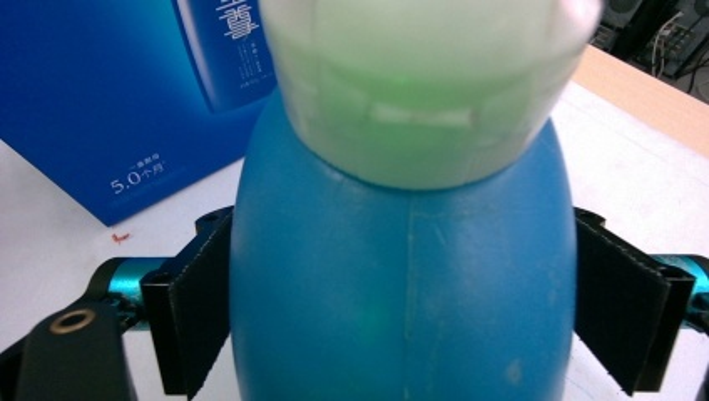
the spot at <651, 107> vs the spot at <622, 274>, which is further away

The farther one is the spot at <651, 107>.

depth from camera for the spot at <704, 154>
A rough figure will do.

The spot at <704, 154> sits about 0.28 m away.

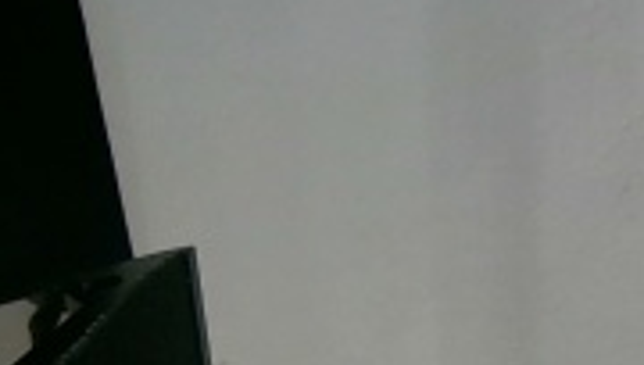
the spot at <542, 323> vs the spot at <141, 291>, which is further away

The farther one is the spot at <542, 323>.

depth from camera for the spot at <345, 41>
A rough figure will do.

The spot at <345, 41> sits about 0.21 m away.

